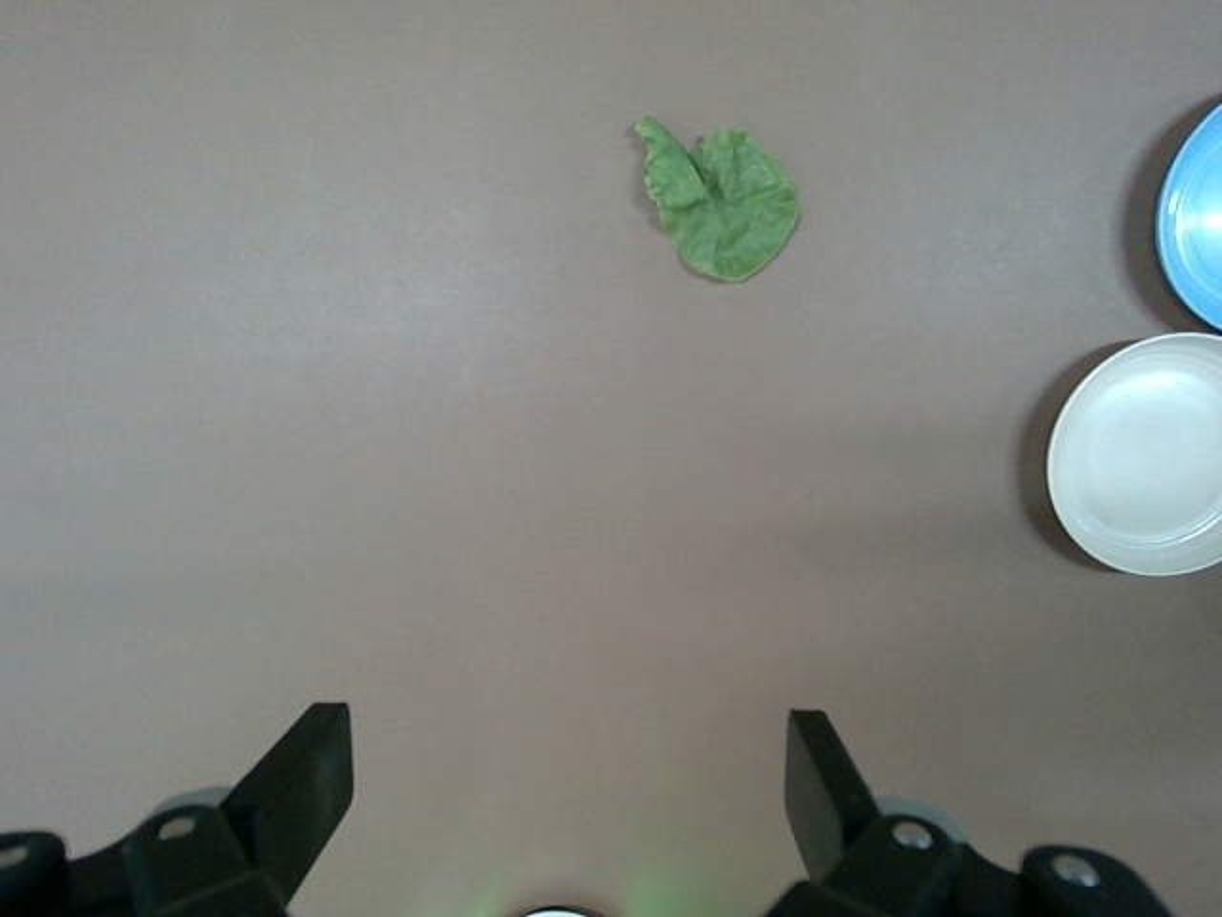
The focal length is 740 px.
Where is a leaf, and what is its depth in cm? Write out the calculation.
Position in the image: (722, 195)
Endpoints: (660, 221), (765, 151)
Size in the image = √((765 − 660)² + (221 − 151)²) = 126 px
Real size ≈ 9.8 cm
Distance = focal length × real size ÷ size in the image = 740 × 9.8 ÷ 126 = 57.6 cm
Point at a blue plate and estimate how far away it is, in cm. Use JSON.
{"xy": [1190, 201], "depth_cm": 57.5}
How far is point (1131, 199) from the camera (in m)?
0.584
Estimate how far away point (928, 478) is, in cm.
62.7
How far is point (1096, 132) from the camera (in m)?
0.577
